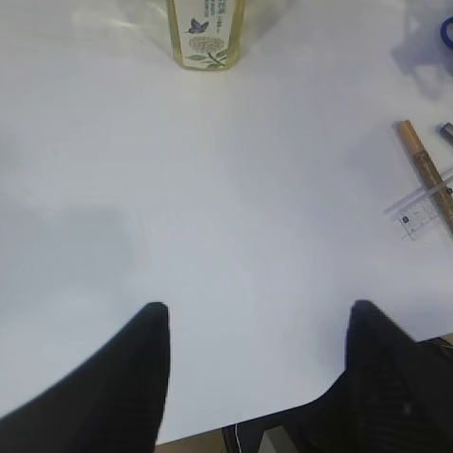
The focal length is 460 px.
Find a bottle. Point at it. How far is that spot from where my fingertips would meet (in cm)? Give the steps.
Where the fingertips would meet: pixel (259, 333), depth ~ 12.0 cm
Bottle: pixel (205, 33), depth ~ 36.1 cm
Forward = object depth - fingertip depth = 36.1 - 12.0 = 24.1 cm
Right of the fingertips ~ -3.7 cm
Down from the fingertips ~ -16.9 cm
Distance = sqrt(forward**2 + right**2 + down**2) = sqrt(24.1**2 + (-3.7)**2 + (-16.9)**2) = 29.7 cm
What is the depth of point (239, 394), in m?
0.375
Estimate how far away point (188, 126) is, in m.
0.413
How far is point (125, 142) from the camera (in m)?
0.404
